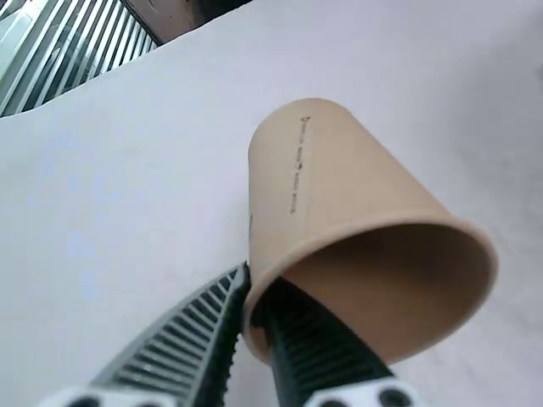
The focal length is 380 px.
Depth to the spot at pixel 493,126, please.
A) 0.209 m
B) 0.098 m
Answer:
A) 0.209 m
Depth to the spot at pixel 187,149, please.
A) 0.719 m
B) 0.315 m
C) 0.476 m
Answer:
B) 0.315 m
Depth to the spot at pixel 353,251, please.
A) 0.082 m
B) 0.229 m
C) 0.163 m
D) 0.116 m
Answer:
C) 0.163 m
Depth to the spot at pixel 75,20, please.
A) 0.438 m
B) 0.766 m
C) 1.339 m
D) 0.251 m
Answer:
B) 0.766 m
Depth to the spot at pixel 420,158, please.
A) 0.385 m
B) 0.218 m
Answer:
B) 0.218 m
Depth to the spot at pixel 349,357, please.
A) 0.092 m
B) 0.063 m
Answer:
A) 0.092 m
